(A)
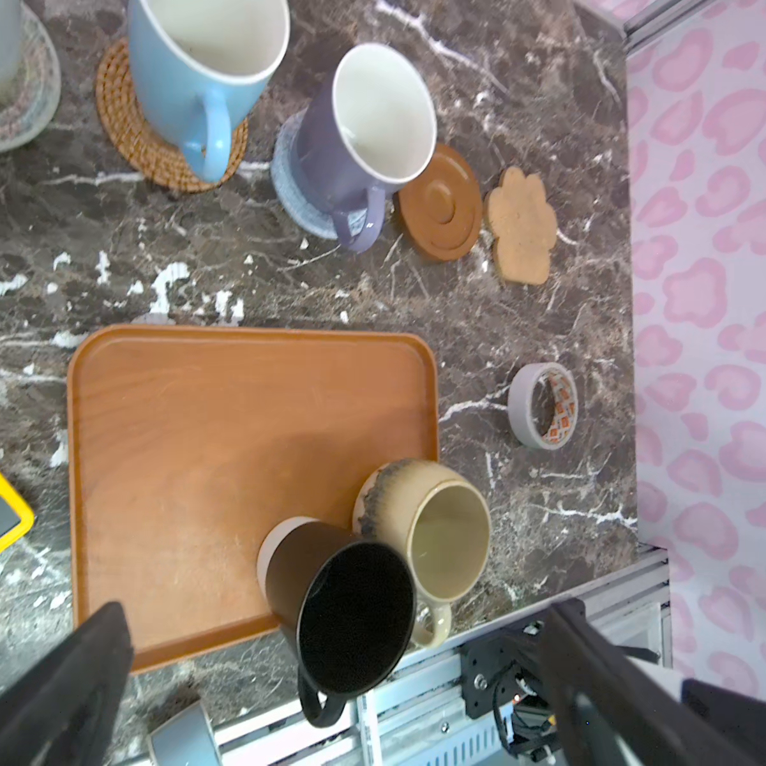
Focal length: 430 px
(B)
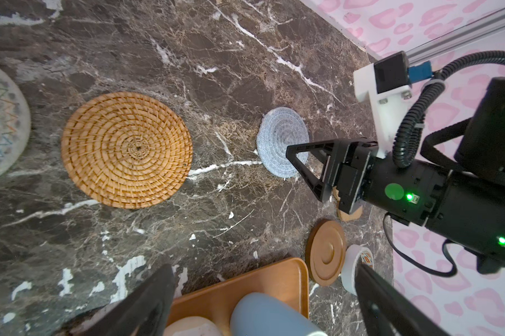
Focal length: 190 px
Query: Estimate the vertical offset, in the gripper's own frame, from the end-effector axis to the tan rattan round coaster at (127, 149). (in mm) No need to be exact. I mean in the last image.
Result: 19 up
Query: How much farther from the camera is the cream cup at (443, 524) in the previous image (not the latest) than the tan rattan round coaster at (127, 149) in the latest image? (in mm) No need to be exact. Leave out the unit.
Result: 175
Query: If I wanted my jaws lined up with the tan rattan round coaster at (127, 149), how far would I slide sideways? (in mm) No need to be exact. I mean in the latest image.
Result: 130 left
